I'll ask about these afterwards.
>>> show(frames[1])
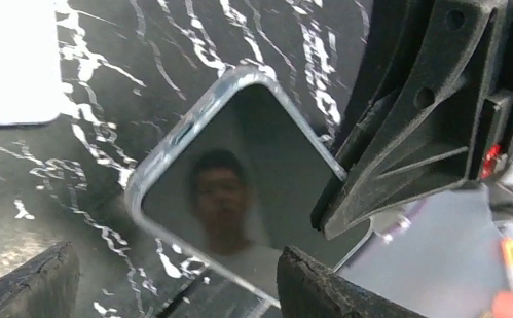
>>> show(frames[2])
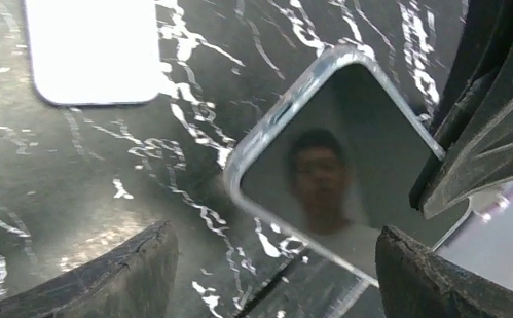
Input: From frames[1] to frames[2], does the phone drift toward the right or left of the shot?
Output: Right.
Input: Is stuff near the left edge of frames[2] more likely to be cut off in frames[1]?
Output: Yes.
